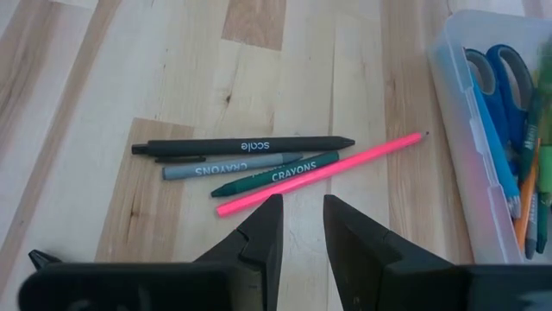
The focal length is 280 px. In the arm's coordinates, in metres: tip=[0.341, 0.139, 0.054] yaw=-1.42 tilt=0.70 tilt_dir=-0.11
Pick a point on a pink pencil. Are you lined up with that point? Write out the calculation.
Pink pencil: at (323, 173)
Where the gripper would land if lowered vertically: (269, 221)
Offset right in the image ≈ 0.037 m
Offset up in the image ≈ 0.033 m
Image right, in the arm's axes = (cos(yaw), sin(yaw)) = (cos(-1.42), sin(-1.42)) = (0.150, -0.989)
Image up, in the arm's axes = (-sin(yaw), cos(yaw)) = (0.989, 0.150)
Move = offset right × image right + offset up × image up = 0.037 × (0.150, -0.989) + 0.033 × (0.989, 0.150) = (0.038, -0.032) m
Target = tip + move = (0.341, 0.139) + (0.038, -0.032) = (0.379, 0.107) m
Distance to move = √(0.038² + (-0.032)²) = 0.050 m
Lined up (within 0.02 m)? 0.050 ≥ 0.02, so no
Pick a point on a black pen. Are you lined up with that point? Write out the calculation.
Black pen: at (241, 144)
Where the gripper would land if lowered vertically: (269, 221)
Offset right in the image ≈ -0.019 m
Offset up in the image ≈ 0.047 m
Image right, in the arm's axes = (cos(yaw), sin(yaw)) = (cos(-1.42), sin(-1.42)) = (0.150, -0.989)
Image up, in the arm's axes = (-sin(yaw), cos(yaw)) = (0.989, 0.150)
Move = offset right × image right + offset up × image up = -0.019 × (0.150, -0.989) + 0.047 × (0.989, 0.150) = (0.044, 0.026) m
Target = tip + move = (0.341, 0.139) + (0.044, 0.026) = (0.385, 0.165) m
Distance to move = √(0.044² + 0.026²) = 0.051 m
Lined up (within 0.02 m)? 0.051 ≥ 0.02, so no
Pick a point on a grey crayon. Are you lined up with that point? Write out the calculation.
Grey crayon: at (233, 168)
Where the gripper would land if lowered vertically: (269, 221)
Offset right in the image ≈ -0.023 m
Offset up in the image ≈ 0.032 m
Image right, in the arm's axes = (cos(yaw), sin(yaw)) = (cos(-1.42), sin(-1.42)) = (0.150, -0.989)
Image up, in the arm's axes = (-sin(yaw), cos(yaw)) = (0.989, 0.150)
Move = offset right × image right + offset up × image up = -0.023 × (0.150, -0.989) + 0.032 × (0.989, 0.150) = (0.028, 0.028) m
Target = tip + move = (0.341, 0.139) + (0.028, 0.028) = (0.369, 0.167) m
Distance to move = √(0.028² + 0.028²) = 0.040 m
Lined up (within 0.02 m)? 0.040 ≥ 0.02, so no
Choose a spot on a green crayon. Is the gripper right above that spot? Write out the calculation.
Green crayon: at (276, 175)
Where the gripper would land if lowered vertically: (269, 221)
Offset right in the image ≈ 0.003 m
Offset up in the image ≈ 0.029 m
Image right, in the arm's axes = (cos(yaw), sin(yaw)) = (cos(-1.42), sin(-1.42)) = (0.150, -0.989)
Image up, in the arm's axes = (-sin(yaw), cos(yaw)) = (0.989, 0.150)
Move = offset right × image right + offset up × image up = 0.003 × (0.150, -0.989) + 0.029 × (0.989, 0.150) = (0.029, 0.001) m
Target = tip + move = (0.341, 0.139) + (0.029, 0.001) = (0.370, 0.140) m
Distance to move = √(0.029² + 0.001²) = 0.029 m
Lined up (within 0.02 m)? 0.029 ≥ 0.02, so no
